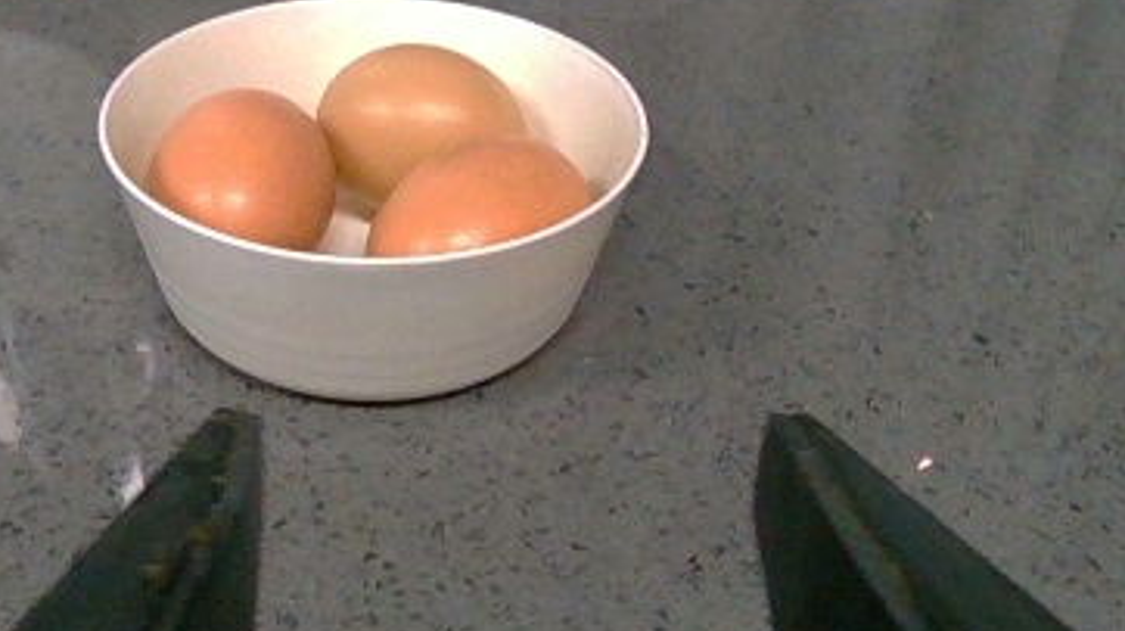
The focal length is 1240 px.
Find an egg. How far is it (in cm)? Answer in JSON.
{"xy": [243, 166], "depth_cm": 26.5}
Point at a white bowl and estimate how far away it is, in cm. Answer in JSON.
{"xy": [327, 321], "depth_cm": 23.4}
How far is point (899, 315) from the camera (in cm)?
28.9
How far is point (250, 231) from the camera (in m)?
0.260
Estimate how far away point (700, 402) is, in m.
0.261
